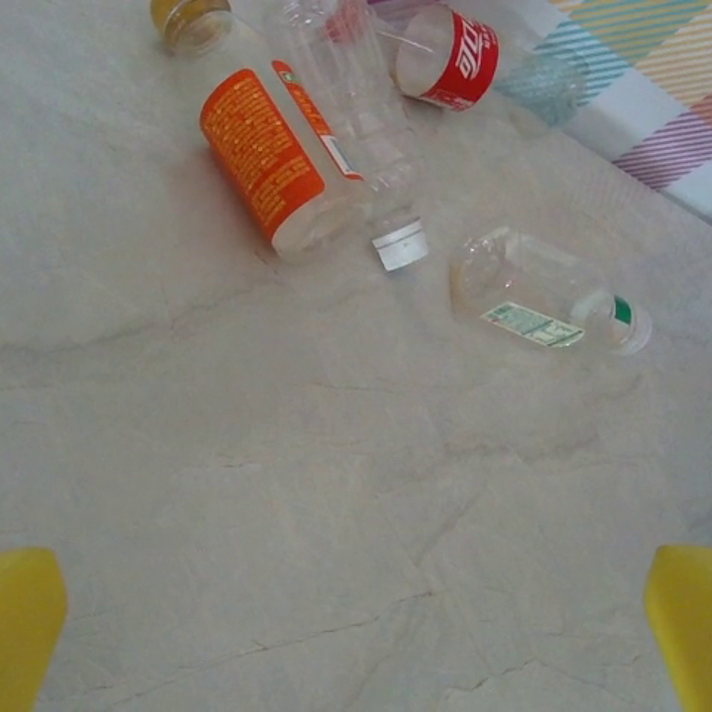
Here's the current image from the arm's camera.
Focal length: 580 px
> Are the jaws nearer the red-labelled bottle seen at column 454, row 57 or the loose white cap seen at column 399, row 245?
The loose white cap.
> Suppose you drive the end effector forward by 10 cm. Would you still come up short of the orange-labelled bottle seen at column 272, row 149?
Yes.
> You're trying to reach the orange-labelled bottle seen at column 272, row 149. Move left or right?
Left.
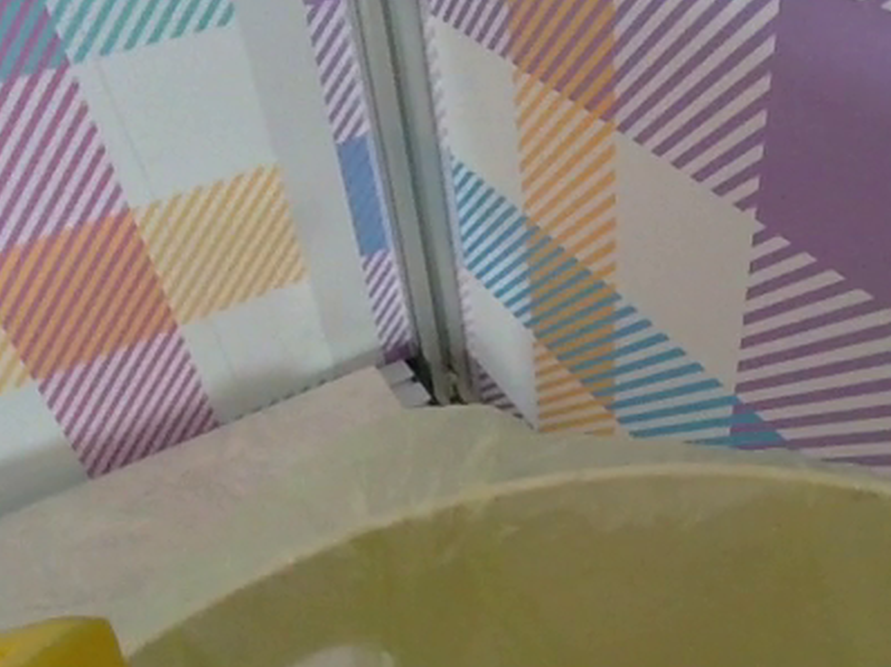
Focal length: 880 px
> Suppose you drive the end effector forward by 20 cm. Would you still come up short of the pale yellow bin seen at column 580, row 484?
No.
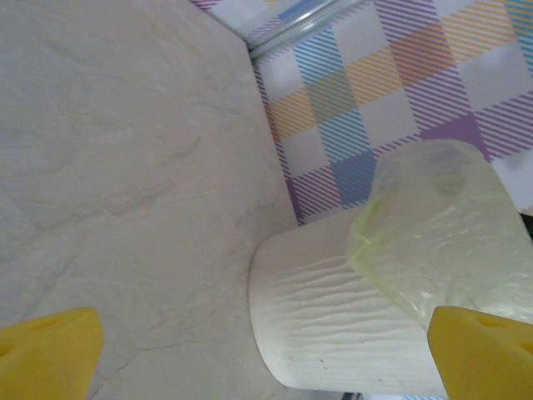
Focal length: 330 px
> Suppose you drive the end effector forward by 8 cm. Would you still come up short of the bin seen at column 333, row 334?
Yes.
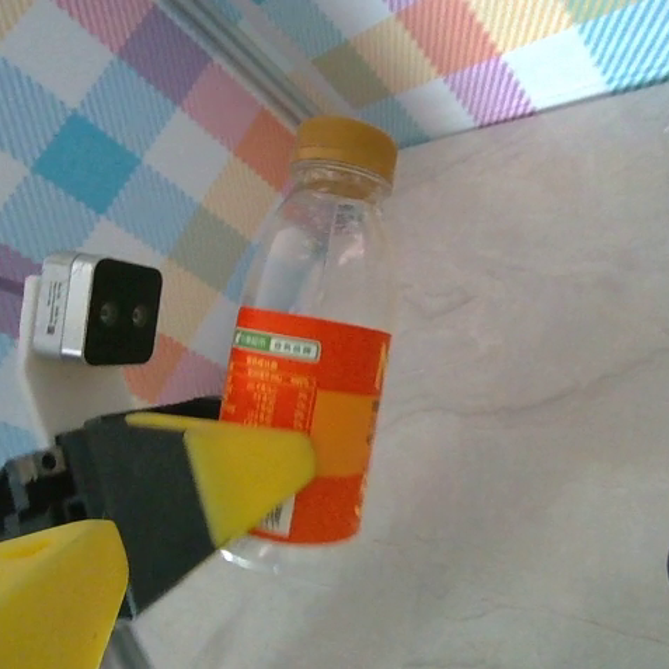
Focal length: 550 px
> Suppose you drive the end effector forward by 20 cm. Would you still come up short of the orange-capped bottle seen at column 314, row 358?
No.
